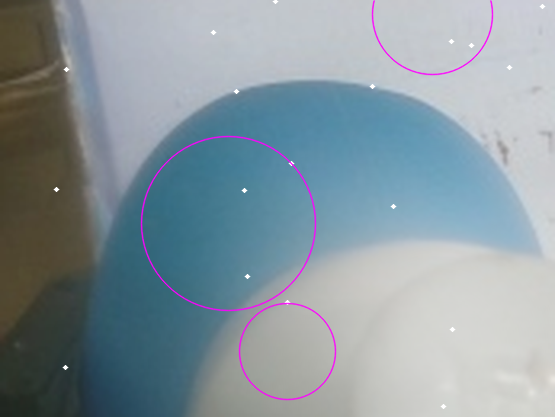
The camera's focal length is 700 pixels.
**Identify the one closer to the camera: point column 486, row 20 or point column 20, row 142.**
That would be point column 20, row 142.

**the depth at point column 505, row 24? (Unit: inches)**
19.1 inches.

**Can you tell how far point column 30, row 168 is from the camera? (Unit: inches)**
Somewhere near 16.7 inches.

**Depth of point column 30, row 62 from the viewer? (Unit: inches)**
The camera is 16.9 inches from point column 30, row 62.

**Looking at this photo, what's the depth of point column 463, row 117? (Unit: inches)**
Close to 18.7 inches.

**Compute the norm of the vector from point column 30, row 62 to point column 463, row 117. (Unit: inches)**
roughly 11.0 inches

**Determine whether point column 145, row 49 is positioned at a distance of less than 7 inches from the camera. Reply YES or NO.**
NO

